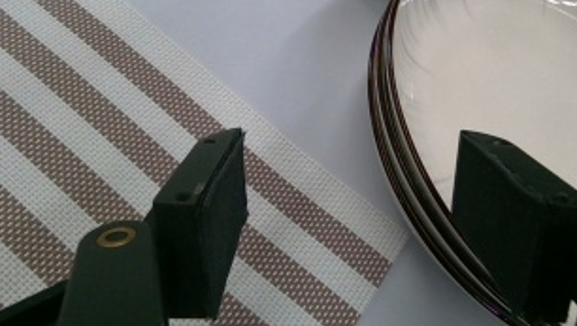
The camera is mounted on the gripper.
Operator: Estimate the distance from the camera to pixel [2, 302]. I need it in centimetres.
Robot: ~13.2 centimeters
Operator: At what distance from the camera does pixel [281, 276] appear in centimetres?
Robot: ~14.9 centimeters
Operator: Please report the distance between the lens and the striped placemat located at [57, 100]. I need it in centimetres.
Robot: ~15.7 centimeters
Operator: What is the depth value of pixel [302, 227] in centimetres?
Robot: ~15.7 centimeters
Operator: From the camera's point of view, is pixel [38, 166] or pixel [572, 112] farther away?
Robot: Pixel [572, 112]
Operator: The striped placemat located at [57, 100] and pixel [302, 227]: distance in centimetres?
Robot: ~10.3 centimeters
Operator: What's the camera's distance to pixel [104, 27] in centimetres?
Robot: ~17.2 centimeters
Operator: Are the camera and pixel [398, 294] less than 29 centimeters apart?
Robot: Yes
